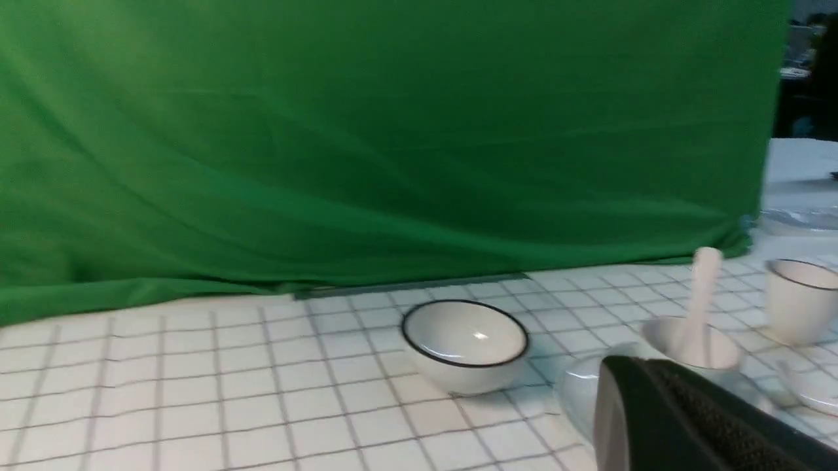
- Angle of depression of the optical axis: 22 deg
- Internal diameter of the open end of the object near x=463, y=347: 10.1 cm
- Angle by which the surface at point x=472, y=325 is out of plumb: 44 deg
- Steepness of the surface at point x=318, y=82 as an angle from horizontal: 90 deg
